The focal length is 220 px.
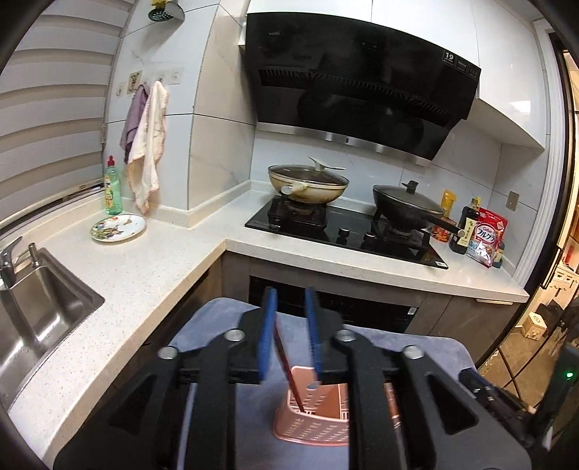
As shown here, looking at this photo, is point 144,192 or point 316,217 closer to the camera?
point 144,192

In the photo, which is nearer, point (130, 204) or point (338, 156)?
point (130, 204)

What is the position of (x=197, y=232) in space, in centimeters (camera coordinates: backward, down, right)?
(-64.6, -0.8, -28.8)

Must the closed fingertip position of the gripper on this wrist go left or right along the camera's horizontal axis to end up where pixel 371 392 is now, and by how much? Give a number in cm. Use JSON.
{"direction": "right", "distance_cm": 2.4}

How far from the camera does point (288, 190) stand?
0.71m

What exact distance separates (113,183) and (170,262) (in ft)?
1.51

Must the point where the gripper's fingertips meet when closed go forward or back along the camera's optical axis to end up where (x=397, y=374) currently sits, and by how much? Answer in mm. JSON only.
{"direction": "back", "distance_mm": 67}

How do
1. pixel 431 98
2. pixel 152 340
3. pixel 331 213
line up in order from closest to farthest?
pixel 152 340, pixel 431 98, pixel 331 213

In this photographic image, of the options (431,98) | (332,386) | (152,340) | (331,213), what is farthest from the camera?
(331,213)

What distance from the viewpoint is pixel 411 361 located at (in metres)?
0.06

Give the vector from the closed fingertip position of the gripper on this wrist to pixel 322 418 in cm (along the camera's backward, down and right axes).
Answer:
(-3.1, 14.5, 3.1)

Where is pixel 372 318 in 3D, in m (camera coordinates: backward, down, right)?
(-0.695, 0.290, 0.283)

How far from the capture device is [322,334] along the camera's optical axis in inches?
3.29

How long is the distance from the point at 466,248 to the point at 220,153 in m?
1.16

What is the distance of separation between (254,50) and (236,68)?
10.0 cm

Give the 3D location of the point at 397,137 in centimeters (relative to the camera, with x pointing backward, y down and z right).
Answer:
(-87.0, -44.7, 49.0)

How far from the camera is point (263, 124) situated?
998mm

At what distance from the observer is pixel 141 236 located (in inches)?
22.17

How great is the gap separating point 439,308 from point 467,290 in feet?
0.41

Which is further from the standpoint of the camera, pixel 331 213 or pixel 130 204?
pixel 331 213

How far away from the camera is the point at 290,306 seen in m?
0.72

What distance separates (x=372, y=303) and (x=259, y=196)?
0.72 meters

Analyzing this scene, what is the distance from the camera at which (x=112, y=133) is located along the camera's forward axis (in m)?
0.58

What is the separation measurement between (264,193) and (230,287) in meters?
0.59

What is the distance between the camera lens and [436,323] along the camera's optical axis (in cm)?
66.3

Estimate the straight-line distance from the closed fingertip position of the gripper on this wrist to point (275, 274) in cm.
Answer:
55.6

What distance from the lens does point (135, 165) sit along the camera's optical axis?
551 mm
